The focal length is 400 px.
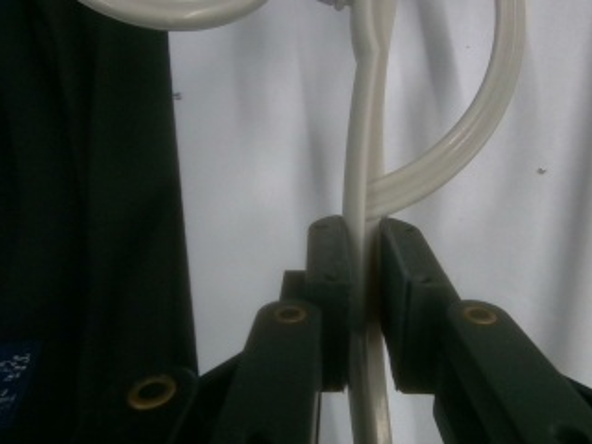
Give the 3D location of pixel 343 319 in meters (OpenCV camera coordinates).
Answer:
(0.009, 0.018, 0.075)

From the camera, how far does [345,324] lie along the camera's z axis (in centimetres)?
7.5

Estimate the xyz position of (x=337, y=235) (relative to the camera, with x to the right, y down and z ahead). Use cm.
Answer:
(1.0, 0.3, 9.1)

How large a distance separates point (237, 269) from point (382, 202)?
7.0 cm

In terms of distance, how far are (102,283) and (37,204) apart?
0.054m

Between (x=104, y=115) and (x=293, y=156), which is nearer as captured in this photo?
(x=293, y=156)

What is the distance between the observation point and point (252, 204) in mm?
152

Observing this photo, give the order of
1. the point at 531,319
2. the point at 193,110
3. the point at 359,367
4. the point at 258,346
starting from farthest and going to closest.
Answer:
the point at 193,110, the point at 531,319, the point at 359,367, the point at 258,346

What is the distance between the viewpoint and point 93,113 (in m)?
0.231

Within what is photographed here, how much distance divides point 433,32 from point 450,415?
0.141 m

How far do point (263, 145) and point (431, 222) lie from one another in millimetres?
70

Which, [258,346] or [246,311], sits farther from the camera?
[246,311]

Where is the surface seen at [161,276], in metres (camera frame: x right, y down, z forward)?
(-0.071, 0.029, 0.220)

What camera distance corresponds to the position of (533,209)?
14.2 cm

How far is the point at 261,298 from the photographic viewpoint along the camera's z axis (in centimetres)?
14.7

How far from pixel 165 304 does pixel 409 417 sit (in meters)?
0.140

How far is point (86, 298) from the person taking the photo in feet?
0.701

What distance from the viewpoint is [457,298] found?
7.3 cm

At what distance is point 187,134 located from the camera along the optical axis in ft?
0.517

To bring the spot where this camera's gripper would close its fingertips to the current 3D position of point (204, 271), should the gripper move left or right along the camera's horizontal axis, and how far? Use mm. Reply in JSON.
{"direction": "left", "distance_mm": 50}

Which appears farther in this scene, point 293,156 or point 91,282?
point 91,282

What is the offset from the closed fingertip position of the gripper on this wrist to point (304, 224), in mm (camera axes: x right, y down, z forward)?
(-13, -5, 38)

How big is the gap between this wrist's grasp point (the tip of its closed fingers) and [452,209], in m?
0.054

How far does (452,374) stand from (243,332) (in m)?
0.095

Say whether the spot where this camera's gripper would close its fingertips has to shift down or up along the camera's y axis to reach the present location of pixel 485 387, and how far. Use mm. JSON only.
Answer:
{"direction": "down", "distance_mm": 16}

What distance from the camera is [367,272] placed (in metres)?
0.094

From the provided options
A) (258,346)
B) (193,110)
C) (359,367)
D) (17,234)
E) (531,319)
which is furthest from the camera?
(17,234)
